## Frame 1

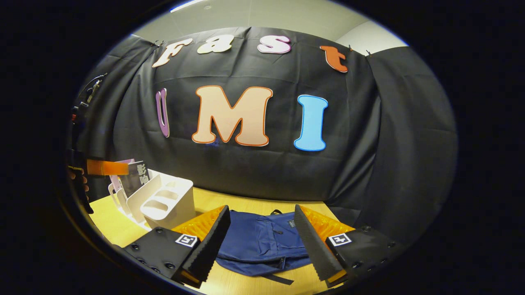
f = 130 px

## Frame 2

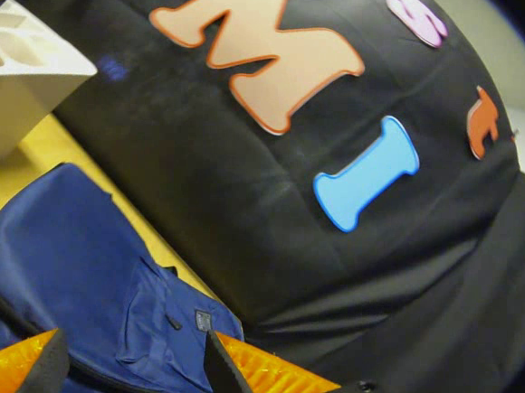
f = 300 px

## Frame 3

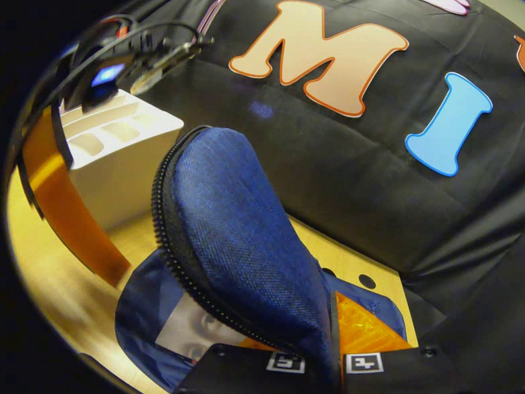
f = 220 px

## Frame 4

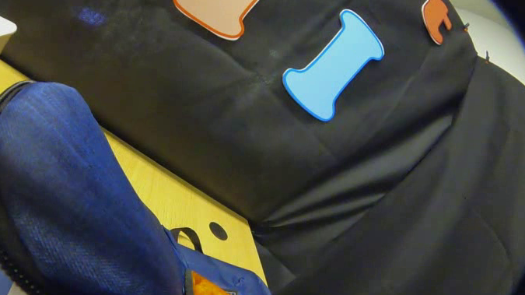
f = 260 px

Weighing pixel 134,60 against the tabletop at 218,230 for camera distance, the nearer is pixel 134,60.
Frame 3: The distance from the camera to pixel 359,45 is 32.6 cm.
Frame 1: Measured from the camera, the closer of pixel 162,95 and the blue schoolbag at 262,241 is the blue schoolbag at 262,241.
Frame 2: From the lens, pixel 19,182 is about 25.3 cm away.
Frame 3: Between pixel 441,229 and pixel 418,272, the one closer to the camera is pixel 441,229.
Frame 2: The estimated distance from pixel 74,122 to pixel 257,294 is 57.5 cm.
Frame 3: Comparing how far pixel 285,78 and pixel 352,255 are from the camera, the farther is pixel 352,255.
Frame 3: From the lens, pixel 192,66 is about 49.8 cm away.
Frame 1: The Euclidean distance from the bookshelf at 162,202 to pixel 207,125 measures 40.3 cm.
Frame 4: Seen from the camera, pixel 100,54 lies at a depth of 35.7 cm.
